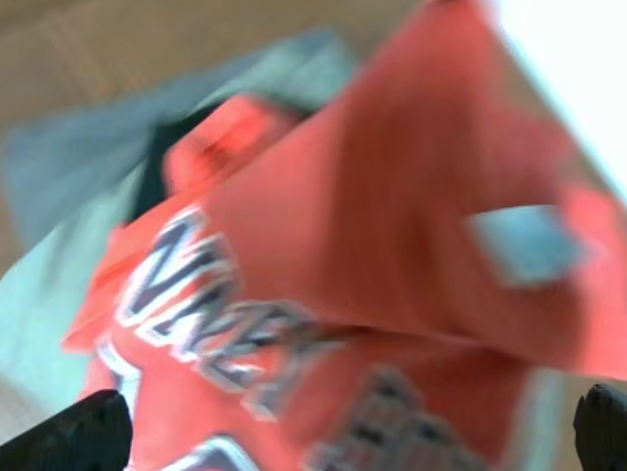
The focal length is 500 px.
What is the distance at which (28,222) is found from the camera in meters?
0.33

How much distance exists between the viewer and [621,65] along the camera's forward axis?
40.7cm

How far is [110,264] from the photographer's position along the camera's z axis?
239mm

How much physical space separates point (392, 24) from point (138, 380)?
372mm

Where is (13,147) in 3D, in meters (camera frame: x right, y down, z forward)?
(-0.193, -0.056, 0.339)

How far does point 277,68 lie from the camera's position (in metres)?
0.41

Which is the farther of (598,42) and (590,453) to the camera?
(598,42)

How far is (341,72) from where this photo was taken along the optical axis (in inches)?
16.52

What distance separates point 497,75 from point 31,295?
42.4 cm

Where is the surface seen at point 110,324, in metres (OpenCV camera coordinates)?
(-0.087, 0.038, 0.224)

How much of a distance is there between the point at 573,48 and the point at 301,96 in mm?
253

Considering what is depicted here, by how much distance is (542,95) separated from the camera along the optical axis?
48.0 centimetres

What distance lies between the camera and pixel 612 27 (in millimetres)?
396

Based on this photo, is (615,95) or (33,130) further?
(615,95)

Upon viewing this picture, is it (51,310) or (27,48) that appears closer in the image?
(51,310)

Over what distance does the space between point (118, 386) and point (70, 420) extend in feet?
0.49

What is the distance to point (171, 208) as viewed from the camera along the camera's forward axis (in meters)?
0.24
